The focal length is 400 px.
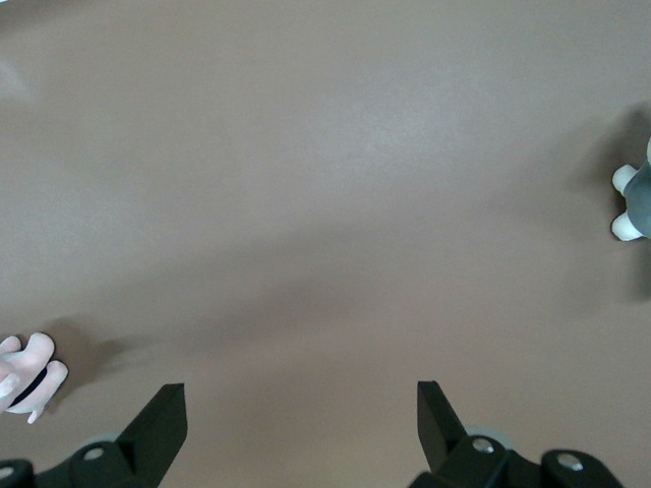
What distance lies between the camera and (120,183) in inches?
23.98

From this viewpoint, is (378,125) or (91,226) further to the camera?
(91,226)

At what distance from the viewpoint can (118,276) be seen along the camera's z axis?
0.635 m

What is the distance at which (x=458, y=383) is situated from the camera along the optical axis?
25.51 inches

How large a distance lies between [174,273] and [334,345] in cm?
28.3

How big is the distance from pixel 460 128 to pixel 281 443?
59.4cm

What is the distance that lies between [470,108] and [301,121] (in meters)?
0.248

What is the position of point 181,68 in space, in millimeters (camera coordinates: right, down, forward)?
(-215, -261, 575)

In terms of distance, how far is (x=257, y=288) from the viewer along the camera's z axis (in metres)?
0.631

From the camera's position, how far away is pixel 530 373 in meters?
0.640

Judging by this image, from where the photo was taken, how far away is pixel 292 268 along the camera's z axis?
0.624 m

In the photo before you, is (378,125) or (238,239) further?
(238,239)

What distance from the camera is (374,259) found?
0.617m

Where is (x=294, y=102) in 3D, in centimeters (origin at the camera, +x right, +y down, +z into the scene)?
(-4.9, -21.2, 57.9)

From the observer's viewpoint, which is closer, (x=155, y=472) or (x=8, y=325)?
(x=155, y=472)

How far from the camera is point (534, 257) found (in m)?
0.607

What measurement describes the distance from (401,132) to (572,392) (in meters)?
0.509
